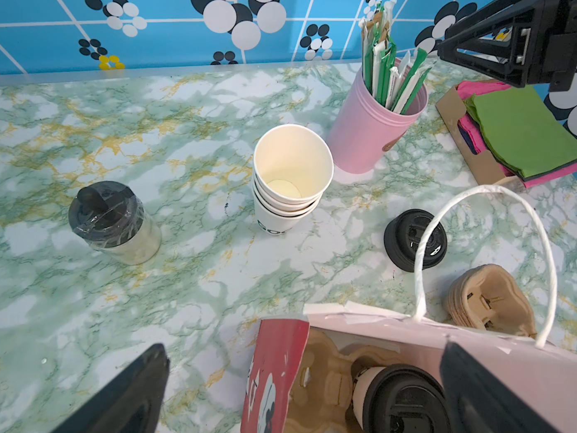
The Euclidean distance from the gripper fingertips to the black lid at (404, 414) is 23.1 centimeters.
